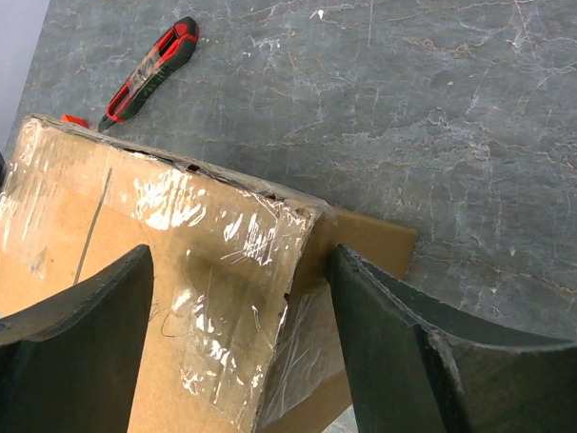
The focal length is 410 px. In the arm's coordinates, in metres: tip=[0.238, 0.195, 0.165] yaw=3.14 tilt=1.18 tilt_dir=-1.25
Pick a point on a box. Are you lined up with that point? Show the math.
Box: at (240, 373)
Spot straight below the gripper: (241, 252)
Gap right in the picture: about 0.000 m
Gap up in the picture: about -0.042 m
Picture right, in the arm's axes = (cos(yaw), sin(yaw)) = (cos(3.14), sin(3.14)) = (-1.000, 0.002)
Picture up, in the arm's axes = (-sin(yaw), cos(yaw)) = (-0.002, -1.000)
Move = gap right * picture right + gap up * picture up = 0.000 * (-1.000, 0.002) + (-0.042) * (-0.002, -1.000) = (0.000, 0.042) m
New position = tip + move = (0.238, 0.195) + (0.000, 0.042) = (0.238, 0.237) m
Length of the move = sqrt(0.000^2 + 0.042^2) = 0.042 m
Lined up (within 0.02 m)? 0.042 >= 0.02, so no
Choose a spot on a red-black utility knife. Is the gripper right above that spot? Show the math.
Red-black utility knife: at (170, 52)
Spot straight below the gripper: (241, 252)
Gap right in the picture: about -0.197 m
Gap up in the picture: about 0.216 m
Picture right, in the arm's axes = (cos(yaw), sin(yaw)) = (cos(3.14), sin(3.14)) = (-1.000, 0.002)
Picture up, in the arm's axes = (-sin(yaw), cos(yaw)) = (-0.002, -1.000)
Move = gap right * picture right + gap up * picture up = -0.197 * (-1.000, 0.002) + 0.216 * (-0.002, -1.000) = (0.197, -0.216) m
New position = tip + move = (0.238, 0.195) + (0.197, -0.216) = (0.435, -0.021) m
Length of the move = sqrt(0.197^2 + (-0.216)^2) = 0.292 m
Lined up (within 0.02 m)? 0.292 >= 0.02, so no
